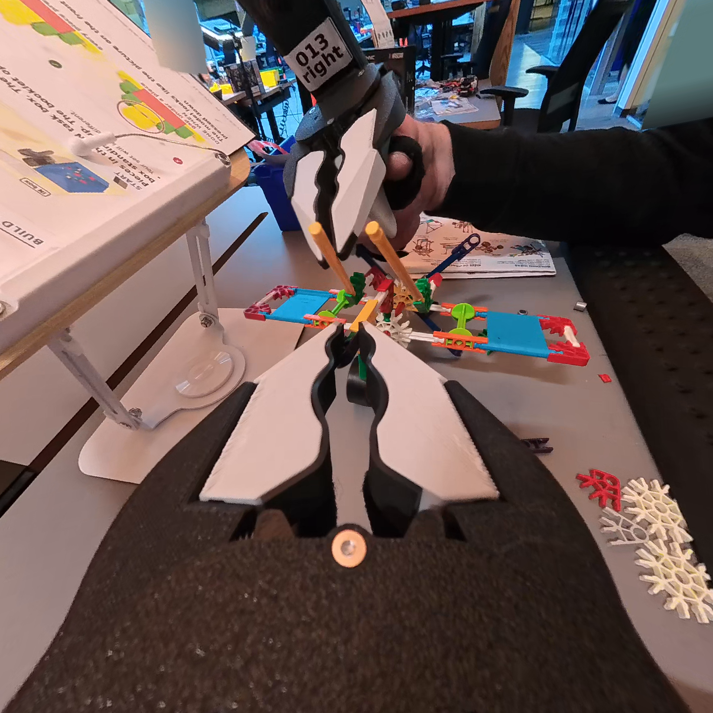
Which one is closer up, the point at <702, 142> or the point at <274, 445>?
=> The point at <274, 445>.
Which one is closer up, the point at <272, 475> or the point at <337, 49>?
=> The point at <272, 475>.
Which one is closer up, the point at <45, 26> or the point at <568, 310>?
=> The point at <45, 26>.
